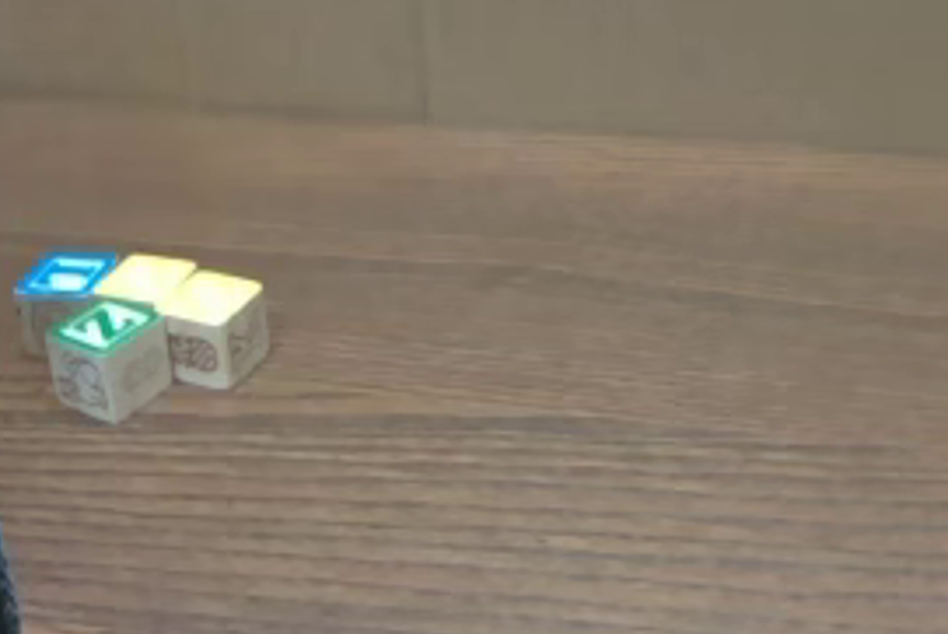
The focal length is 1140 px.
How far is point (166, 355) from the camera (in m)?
0.42
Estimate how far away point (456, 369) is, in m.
0.43
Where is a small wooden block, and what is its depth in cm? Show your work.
Pixel: (110, 341)
Edges: (102, 299), (115, 421)
Span in the image = √((115 − 102)² + (421 − 299)²) = 123 px
True span ≈ 4.4 cm
Depth = focal length × true span ÷ span in the image = 1140 × 4.4 ÷ 123 = 40.8 cm
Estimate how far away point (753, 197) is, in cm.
56.3
